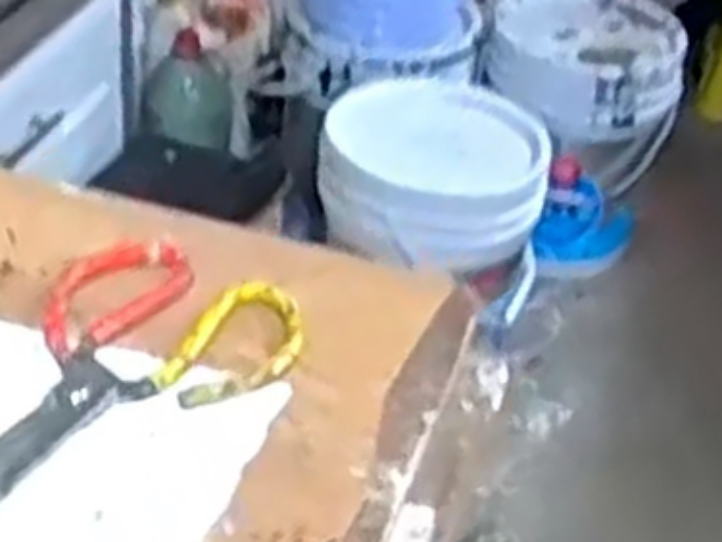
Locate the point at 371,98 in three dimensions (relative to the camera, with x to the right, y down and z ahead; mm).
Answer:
(15, -224, 1860)

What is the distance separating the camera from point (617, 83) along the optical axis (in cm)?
202.7

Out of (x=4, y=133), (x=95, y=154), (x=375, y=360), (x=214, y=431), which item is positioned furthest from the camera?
(x=95, y=154)

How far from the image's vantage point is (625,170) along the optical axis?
6.799ft

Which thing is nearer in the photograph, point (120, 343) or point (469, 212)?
point (120, 343)

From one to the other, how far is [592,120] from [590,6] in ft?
0.862

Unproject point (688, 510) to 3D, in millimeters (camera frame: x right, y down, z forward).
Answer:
(408, 297, 1734)

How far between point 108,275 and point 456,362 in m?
0.185

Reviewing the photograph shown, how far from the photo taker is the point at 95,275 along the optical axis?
2.426 feet

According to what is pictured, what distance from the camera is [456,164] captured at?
180.3 cm

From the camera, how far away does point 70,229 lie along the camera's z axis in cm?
79.1

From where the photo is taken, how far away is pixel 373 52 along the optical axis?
6.700ft

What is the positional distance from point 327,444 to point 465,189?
1.144 metres

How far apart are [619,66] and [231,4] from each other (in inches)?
24.69

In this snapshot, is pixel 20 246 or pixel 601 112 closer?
pixel 20 246

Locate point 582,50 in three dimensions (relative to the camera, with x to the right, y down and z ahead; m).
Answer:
(0.331, -0.327, 2.104)

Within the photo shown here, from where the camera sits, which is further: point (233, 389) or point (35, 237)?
point (35, 237)

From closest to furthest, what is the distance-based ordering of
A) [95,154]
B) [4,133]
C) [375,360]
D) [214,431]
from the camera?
[214,431] < [375,360] < [4,133] < [95,154]

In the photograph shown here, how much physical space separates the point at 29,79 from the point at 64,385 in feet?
3.726

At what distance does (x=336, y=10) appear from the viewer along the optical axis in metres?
2.042

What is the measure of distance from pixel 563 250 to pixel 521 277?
9.77 inches

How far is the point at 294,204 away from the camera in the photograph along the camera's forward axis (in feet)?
6.678

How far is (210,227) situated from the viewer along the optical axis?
0.797m
